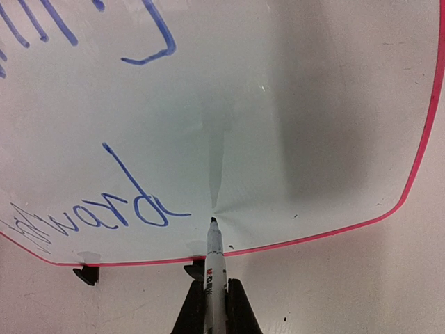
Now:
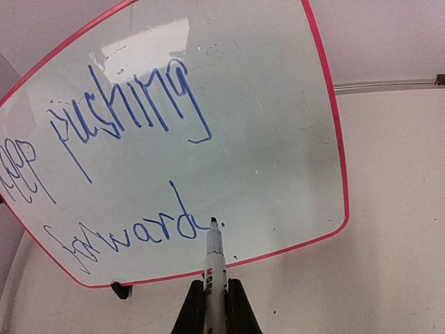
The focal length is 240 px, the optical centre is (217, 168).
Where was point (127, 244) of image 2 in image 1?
[75, 229]
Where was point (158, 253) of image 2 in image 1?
[118, 239]
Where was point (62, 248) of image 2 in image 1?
[9, 228]
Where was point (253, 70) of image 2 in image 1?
out of view
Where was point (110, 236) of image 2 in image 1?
[51, 219]
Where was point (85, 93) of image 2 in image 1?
out of view
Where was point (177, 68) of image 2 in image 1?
out of view
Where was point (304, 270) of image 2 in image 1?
[327, 265]
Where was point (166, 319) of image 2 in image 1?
[141, 315]
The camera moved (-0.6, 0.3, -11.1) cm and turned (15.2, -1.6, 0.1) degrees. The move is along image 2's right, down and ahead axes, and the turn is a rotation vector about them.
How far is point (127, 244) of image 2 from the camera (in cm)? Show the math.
Same point in image 1: (75, 229)
Lens distortion: too large to triangulate
Depth ~ 27.1 cm
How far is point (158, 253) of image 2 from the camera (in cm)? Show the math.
Same point in image 1: (118, 239)
Lens distortion: too large to triangulate
Depth ~ 27.5 cm
